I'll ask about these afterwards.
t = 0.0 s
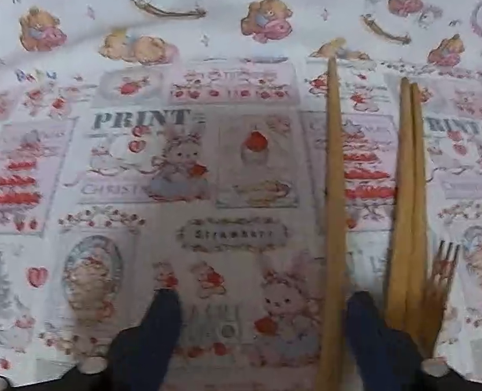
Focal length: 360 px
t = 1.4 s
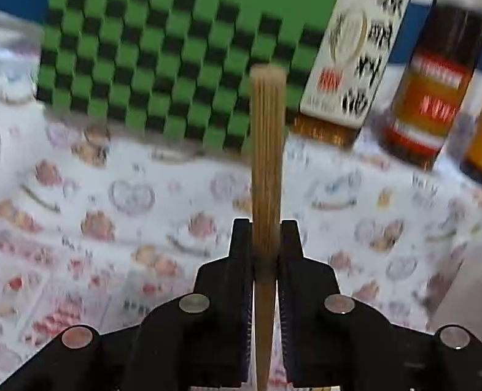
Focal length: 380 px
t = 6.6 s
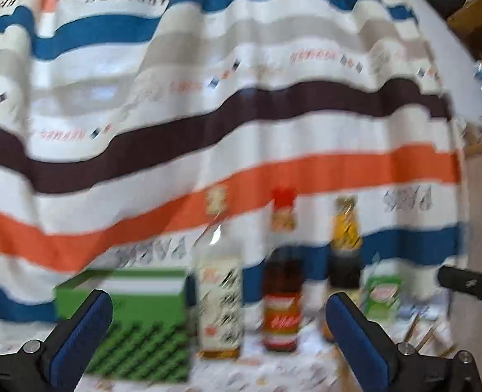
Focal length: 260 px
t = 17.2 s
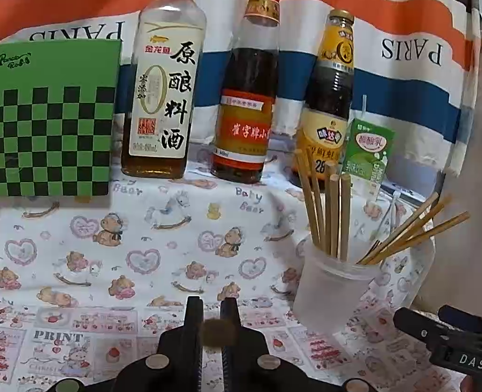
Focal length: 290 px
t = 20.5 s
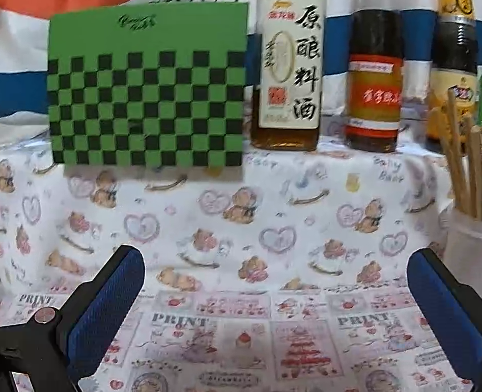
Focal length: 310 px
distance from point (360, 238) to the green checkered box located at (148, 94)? 24.7 cm
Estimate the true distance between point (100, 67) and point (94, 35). 2.8 cm
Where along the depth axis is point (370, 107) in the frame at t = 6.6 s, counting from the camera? 42.6 cm
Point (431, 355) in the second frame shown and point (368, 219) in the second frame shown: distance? 25.8 cm
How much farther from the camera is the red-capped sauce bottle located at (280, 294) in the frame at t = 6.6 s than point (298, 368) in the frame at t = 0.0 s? 23.2 cm
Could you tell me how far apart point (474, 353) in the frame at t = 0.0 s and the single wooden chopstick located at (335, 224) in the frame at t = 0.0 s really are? 8.4 cm
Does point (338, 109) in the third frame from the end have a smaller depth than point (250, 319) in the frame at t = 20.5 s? no
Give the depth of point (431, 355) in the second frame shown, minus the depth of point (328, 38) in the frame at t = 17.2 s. -24.8 cm
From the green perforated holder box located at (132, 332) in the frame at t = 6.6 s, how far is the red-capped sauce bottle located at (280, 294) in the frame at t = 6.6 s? 21.2 cm
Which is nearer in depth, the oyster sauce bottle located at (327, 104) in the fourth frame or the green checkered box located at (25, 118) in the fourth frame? the green checkered box
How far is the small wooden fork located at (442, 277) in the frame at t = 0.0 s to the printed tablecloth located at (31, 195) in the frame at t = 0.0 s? 19.5 cm
